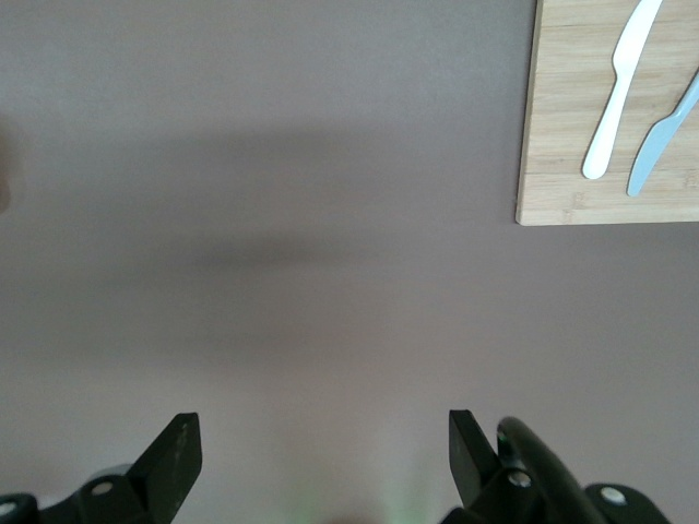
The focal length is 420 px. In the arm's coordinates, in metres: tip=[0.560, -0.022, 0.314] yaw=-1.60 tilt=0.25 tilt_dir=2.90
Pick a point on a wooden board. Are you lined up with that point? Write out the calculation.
Wooden board: pixel (576, 33)
Where the gripper would land: (353, 216)
Gap right in the picture ~ 0.204 m
Gap up in the picture ~ 0.173 m
Picture right, in the arm's axes = (cos(yaw), sin(yaw)) = (cos(-1.60), sin(-1.60)) = (-0.029, -1.000)
Picture up, in the arm's axes = (-sin(yaw), cos(yaw)) = (1.000, -0.029)
Move = gap right * picture right + gap up * picture up = 0.204 * (-0.029, -1.000) + 0.173 * (1.000, -0.029) = (0.167, -0.209) m
Goal = tip + move = (0.560, -0.022) + (0.167, -0.209) = (0.727, -0.231) m
Distance to move = sqrt(0.167**2 + (-0.209)**2) = 0.268 m
Lined up (within 0.02 m)? 0.268 >= 0.02, so no
